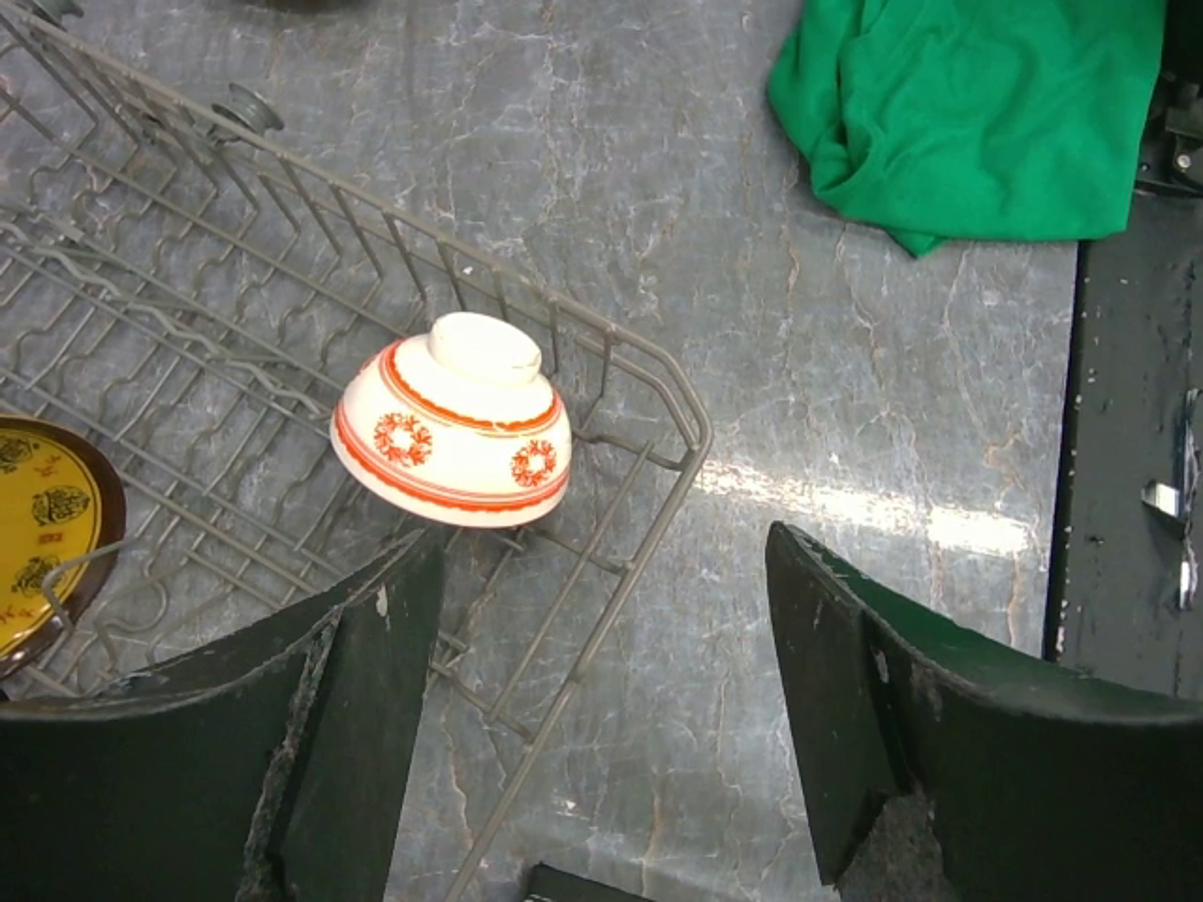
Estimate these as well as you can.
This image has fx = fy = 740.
Operator: Which of the two, the yellow-patterned plate at x=61, y=489 or the dish rack at x=202, y=282, is further from the camera? Return JSON.
Robot: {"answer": "dish rack"}
Operator: Can I get the width of the small red-and-white bowl at x=453, y=427, in cm? Return JSON.
Robot: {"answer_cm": 9.0}
Operator: Checking: how far is the dish rack at x=202, y=282 from the small red-and-white bowl at x=453, y=427, in cm? Return JSON.
Robot: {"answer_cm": 22.9}
